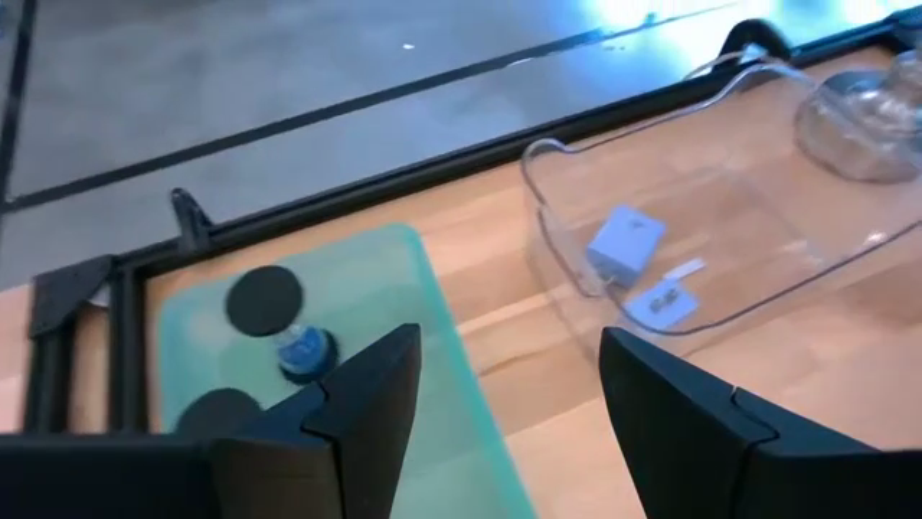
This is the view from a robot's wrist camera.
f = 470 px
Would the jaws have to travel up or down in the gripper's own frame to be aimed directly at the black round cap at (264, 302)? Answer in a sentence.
It's down.
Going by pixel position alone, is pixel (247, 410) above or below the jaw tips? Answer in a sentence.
In the image, pixel (247, 410) is below the jaw tips.
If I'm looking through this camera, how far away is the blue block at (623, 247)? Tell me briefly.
37.6 cm from the camera.
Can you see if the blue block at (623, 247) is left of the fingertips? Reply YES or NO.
NO.
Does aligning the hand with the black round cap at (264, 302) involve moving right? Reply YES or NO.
NO.
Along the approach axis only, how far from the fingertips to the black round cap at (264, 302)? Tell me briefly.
15.6 cm more.
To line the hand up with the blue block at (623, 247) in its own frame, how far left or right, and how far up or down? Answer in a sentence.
You'd move 11.6 cm to the right and 6.0 cm down.
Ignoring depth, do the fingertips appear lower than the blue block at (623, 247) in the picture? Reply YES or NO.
YES.
